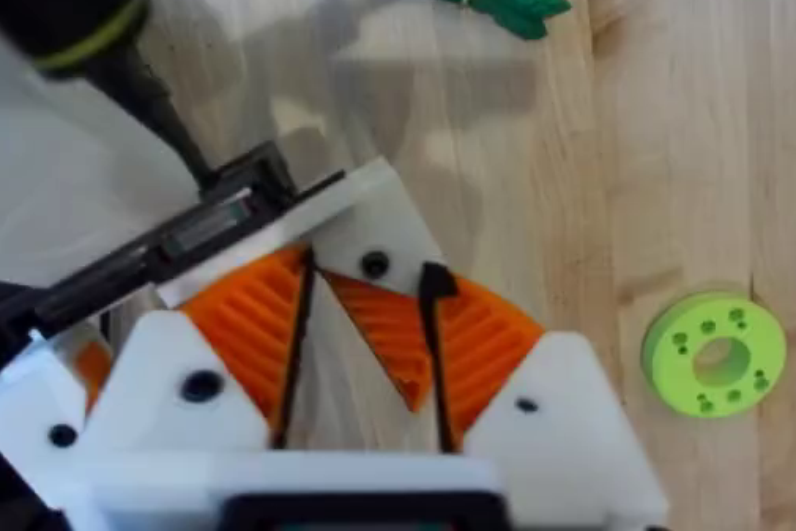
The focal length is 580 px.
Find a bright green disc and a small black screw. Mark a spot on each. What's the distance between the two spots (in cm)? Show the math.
Bright green disc: at (713, 356), depth ≈ 40.2 cm
Small black screw: at (204, 382), depth ≈ 14.2 cm
Difference in the image plane ≈ 29.0 cm
Depth difference = 40.2 - 14.2 = 26.0 cm
Total distance = √(difference in the image plane² + depth difference²) = √(29.0² + 26.0²) = 38.9 cm
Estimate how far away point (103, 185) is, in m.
0.16
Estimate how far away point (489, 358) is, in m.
0.16
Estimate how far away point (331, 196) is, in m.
0.18
